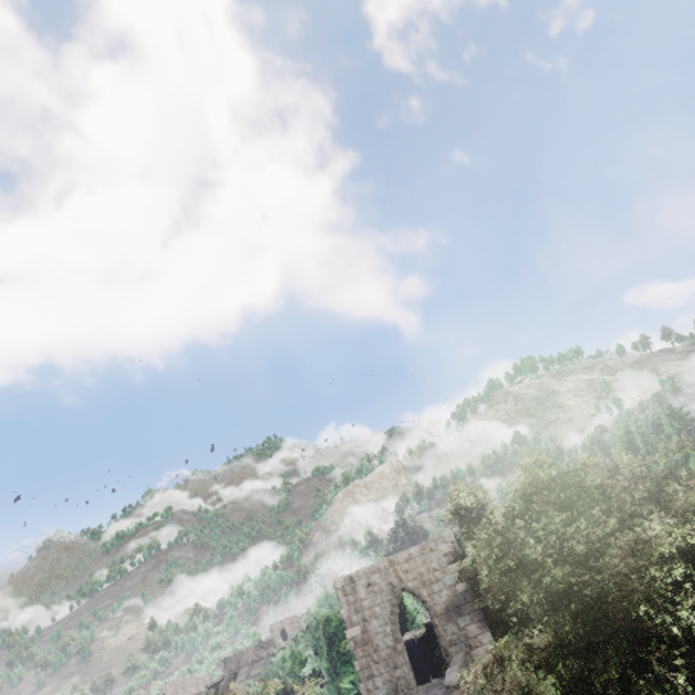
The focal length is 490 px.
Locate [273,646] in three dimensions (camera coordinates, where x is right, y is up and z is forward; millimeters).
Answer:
(-10981, -47141, 81622)

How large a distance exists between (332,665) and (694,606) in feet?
99.0

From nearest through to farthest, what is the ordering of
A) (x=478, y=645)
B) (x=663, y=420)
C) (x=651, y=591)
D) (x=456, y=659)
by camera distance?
(x=651, y=591)
(x=456, y=659)
(x=478, y=645)
(x=663, y=420)

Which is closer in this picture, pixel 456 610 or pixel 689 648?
pixel 689 648

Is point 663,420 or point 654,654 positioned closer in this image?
point 654,654

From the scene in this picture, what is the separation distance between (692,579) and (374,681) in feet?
58.0

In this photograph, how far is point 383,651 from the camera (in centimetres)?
2209

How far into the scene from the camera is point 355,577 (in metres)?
23.6

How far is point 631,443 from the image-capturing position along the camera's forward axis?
149 feet

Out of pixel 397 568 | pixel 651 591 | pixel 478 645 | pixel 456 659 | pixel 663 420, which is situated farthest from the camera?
pixel 663 420

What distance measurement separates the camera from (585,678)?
9.67 metres

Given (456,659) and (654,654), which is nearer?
(654,654)

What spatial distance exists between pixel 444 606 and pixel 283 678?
1714cm

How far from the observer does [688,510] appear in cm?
801

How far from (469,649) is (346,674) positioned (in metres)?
14.2

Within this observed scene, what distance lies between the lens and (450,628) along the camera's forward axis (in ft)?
70.9

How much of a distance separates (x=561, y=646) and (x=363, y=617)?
16.3 metres

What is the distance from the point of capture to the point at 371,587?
2323cm

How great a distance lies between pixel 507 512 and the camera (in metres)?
22.3

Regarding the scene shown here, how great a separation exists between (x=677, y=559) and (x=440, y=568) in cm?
1613

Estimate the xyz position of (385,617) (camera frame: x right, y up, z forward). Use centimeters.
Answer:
(187, -1210, 2257)

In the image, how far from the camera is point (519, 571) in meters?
9.94

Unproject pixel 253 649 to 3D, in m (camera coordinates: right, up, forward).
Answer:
(-13.36, -45.08, 77.62)
